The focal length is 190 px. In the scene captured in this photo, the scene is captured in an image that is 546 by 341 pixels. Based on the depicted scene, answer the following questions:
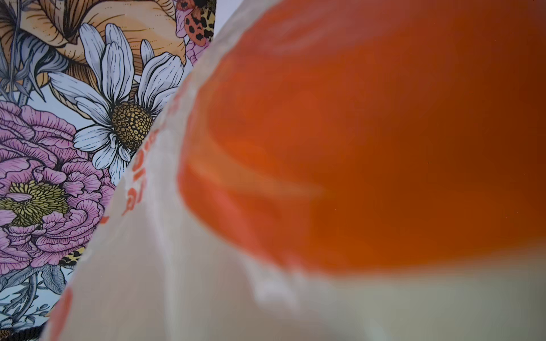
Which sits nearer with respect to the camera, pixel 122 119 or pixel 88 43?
pixel 88 43

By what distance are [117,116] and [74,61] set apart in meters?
0.095

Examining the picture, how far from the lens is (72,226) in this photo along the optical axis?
0.425 m

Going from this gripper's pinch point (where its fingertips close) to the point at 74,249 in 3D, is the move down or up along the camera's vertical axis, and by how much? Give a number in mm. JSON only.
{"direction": "down", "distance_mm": 100}

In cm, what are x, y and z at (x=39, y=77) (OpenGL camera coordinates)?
(-36.2, 15.5, -30.5)

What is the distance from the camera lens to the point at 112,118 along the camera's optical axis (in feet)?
1.256

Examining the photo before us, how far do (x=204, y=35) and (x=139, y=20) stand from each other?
11.9 cm

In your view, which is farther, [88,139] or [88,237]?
[88,237]

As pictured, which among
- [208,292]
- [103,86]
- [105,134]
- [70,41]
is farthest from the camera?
[105,134]

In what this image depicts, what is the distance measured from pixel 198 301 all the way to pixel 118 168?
452 mm

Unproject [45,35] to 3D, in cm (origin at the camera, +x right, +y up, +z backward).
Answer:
(-33.5, 20.8, -29.1)

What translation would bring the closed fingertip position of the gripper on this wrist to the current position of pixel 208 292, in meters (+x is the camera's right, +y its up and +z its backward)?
(-0.031, -0.005, -0.008)

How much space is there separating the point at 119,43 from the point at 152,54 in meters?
0.052

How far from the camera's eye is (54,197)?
1.256 ft

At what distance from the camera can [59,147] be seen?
0.355 metres

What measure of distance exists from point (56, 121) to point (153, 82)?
0.175 metres

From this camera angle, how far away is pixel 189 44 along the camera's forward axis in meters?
0.406

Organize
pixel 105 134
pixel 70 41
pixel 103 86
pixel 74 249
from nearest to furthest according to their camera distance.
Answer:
1. pixel 70 41
2. pixel 103 86
3. pixel 105 134
4. pixel 74 249

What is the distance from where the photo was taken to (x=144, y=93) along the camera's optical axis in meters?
0.396

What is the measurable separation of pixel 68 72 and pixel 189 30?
0.222m

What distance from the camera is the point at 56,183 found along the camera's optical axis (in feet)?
1.232

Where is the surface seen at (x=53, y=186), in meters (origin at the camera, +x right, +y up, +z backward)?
(-0.420, -0.009, -0.374)

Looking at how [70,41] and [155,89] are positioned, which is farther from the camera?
[155,89]

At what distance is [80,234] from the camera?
0.442 m

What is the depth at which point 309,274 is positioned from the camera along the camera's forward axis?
0.327 feet

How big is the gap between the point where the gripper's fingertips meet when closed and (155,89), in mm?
453
